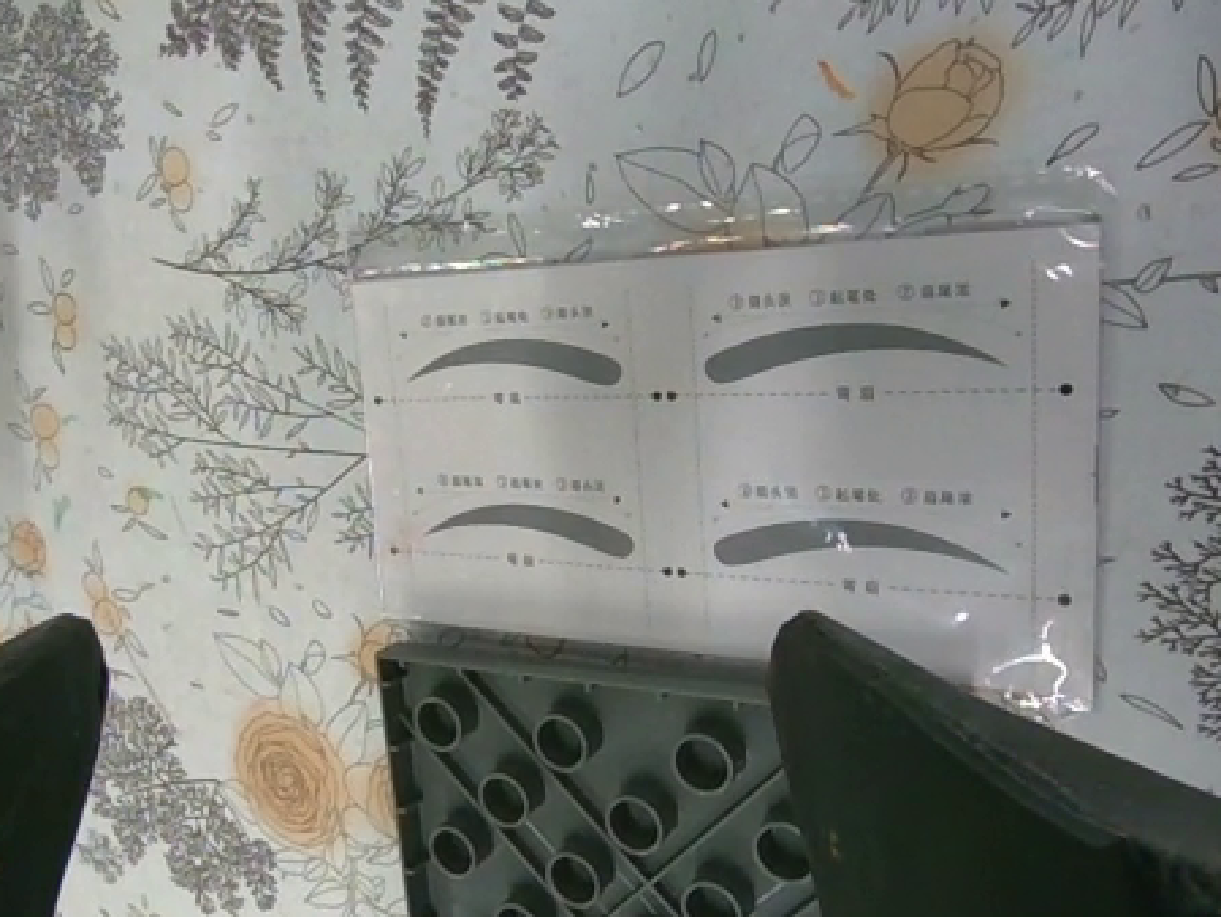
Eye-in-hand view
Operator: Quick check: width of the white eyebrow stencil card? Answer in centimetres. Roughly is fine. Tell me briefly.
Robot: Edge to edge, the white eyebrow stencil card spans 8 centimeters.
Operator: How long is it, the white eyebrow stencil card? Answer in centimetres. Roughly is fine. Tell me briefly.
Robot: The span of the white eyebrow stencil card along its longest direction is 15 centimeters.
